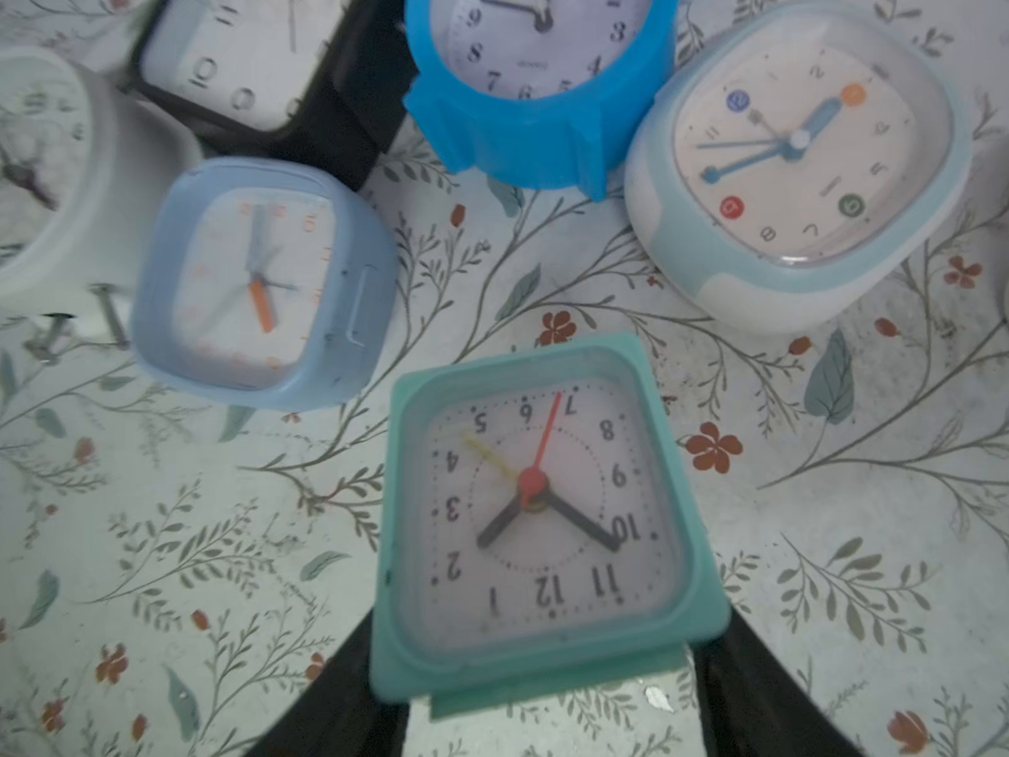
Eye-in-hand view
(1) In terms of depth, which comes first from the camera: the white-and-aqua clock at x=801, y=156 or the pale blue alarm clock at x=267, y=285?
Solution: The white-and-aqua clock
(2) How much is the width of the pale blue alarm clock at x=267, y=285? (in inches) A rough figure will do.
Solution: 4 inches
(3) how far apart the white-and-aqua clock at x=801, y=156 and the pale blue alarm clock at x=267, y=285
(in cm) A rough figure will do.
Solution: 20 centimetres
